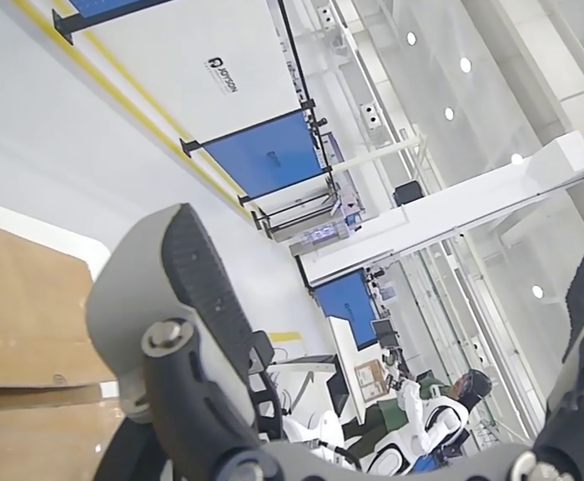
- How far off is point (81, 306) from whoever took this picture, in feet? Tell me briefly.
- 1.2 feet, roughly.
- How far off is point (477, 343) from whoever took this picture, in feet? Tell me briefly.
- 22.8 feet, roughly.
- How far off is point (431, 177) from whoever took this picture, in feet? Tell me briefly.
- 23.1 feet, roughly.
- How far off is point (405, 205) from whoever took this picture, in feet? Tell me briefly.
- 18.9 feet, roughly.
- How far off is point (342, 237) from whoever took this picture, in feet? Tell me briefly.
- 19.7 feet, roughly.
